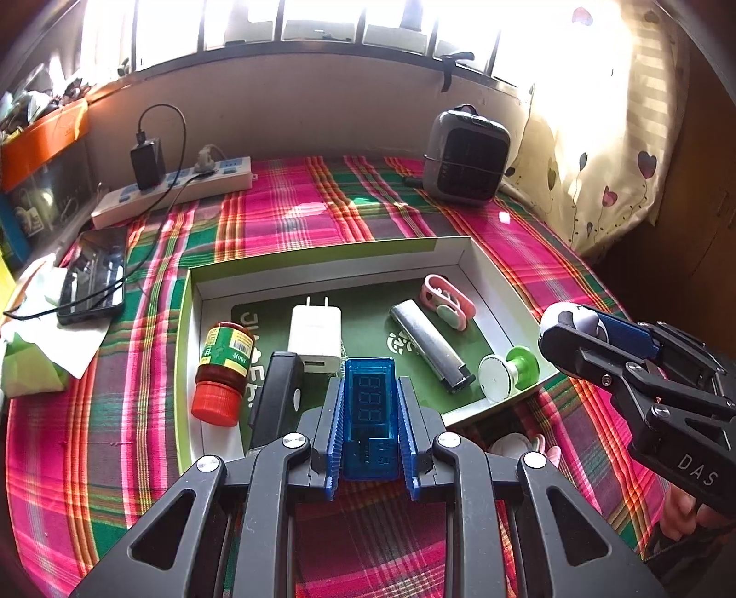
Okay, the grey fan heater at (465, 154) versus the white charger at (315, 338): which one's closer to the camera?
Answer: white charger
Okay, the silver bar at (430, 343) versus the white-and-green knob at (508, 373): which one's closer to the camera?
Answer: white-and-green knob
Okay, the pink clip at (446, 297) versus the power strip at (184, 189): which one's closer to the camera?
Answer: pink clip
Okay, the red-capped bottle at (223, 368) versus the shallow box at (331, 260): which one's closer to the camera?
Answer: red-capped bottle
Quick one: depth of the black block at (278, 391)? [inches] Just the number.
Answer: 5.4
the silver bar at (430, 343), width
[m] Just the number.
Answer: 0.021
